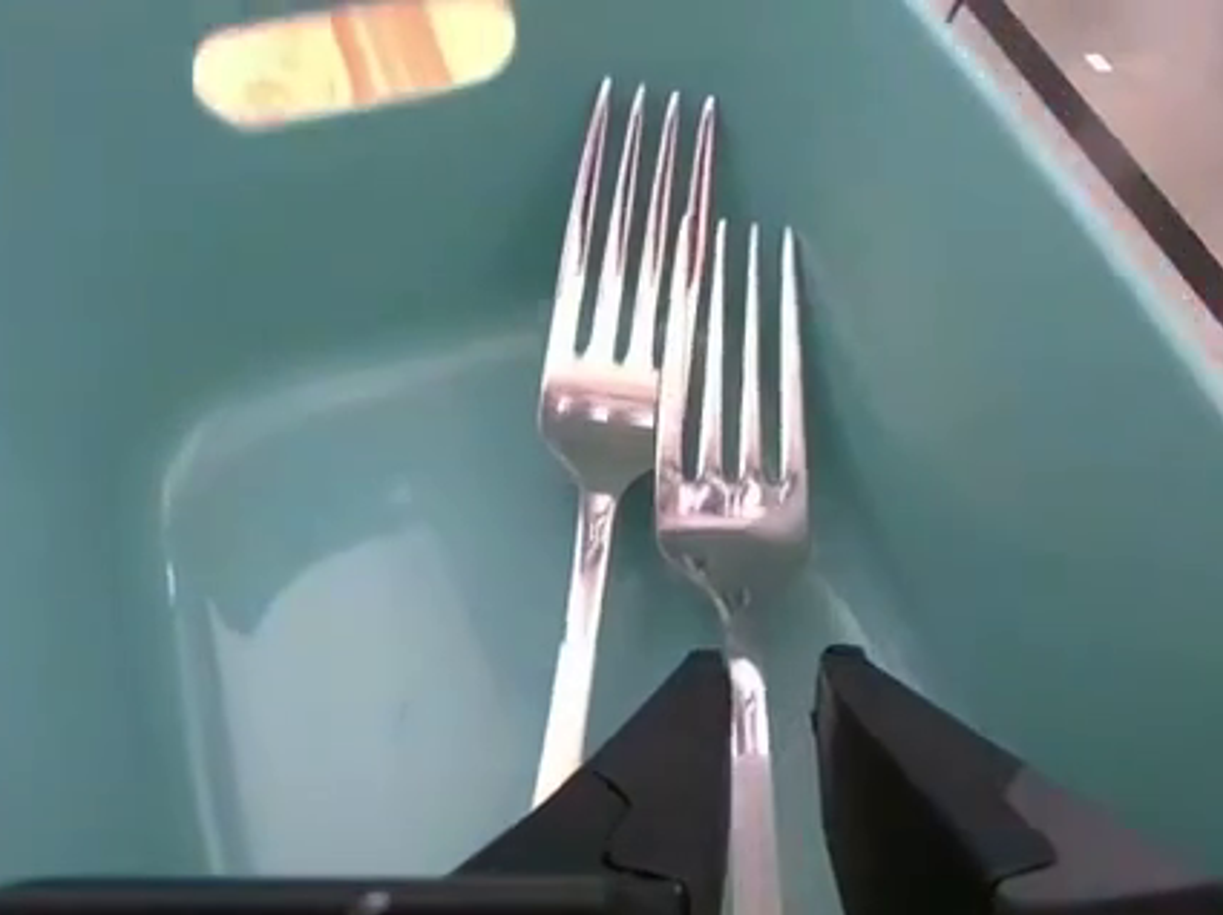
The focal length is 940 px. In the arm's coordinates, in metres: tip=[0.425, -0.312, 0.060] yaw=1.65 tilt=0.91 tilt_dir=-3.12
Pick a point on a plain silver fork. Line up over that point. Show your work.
Plain silver fork: pixel (732, 527)
Where the gripper would land: (742, 785)
Gap right in the picture ≈ -0.005 m
Gap up in the picture ≈ 0.029 m
Picture right, in the arm's axes = (cos(yaw), sin(yaw)) = (cos(1.65), sin(1.65)) = (-0.079, 0.997)
Picture up, in the arm's axes = (-sin(yaw), cos(yaw)) = (-0.997, -0.079)
Move = gap right × picture right + gap up × picture up = -0.005 × (-0.079, 0.997) + 0.029 × (-0.997, -0.079) = (-0.029, -0.007) m
New position = tip + move = (0.425, -0.312) + (-0.029, -0.007) = (0.396, -0.319) m
Distance to move = √((-0.029)² + (-0.007)²) = 0.030 m
Lined up to begin with (within 0.02 m)? 0.030 ≥ 0.02, so no
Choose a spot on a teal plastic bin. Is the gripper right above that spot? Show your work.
Teal plastic bin: pixel (1074, 519)
Where the gripper would land: (742, 785)
Gap right in the picture ≈ 0.038 m
Gap up in the picture ≈ 0.021 m
Picture right, in the arm's axes = (cos(yaw), sin(yaw)) = (cos(1.65), sin(1.65)) = (-0.079, 0.997)
Picture up, in the arm's axes = (-sin(yaw), cos(yaw)) = (-0.997, -0.079)
Move = gap right × picture right + gap up × picture up = 0.038 × (-0.079, 0.997) + 0.021 × (-0.997, -0.079) = (-0.024, 0.036) m
New position = tip + move = (0.425, -0.312) + (-0.024, 0.036) = (0.401, -0.276) m
Distance to move = √((-0.024)² + 0.036²) = 0.043 m
Lined up (within 0.02 m)? 0.043 ≥ 0.02, so no
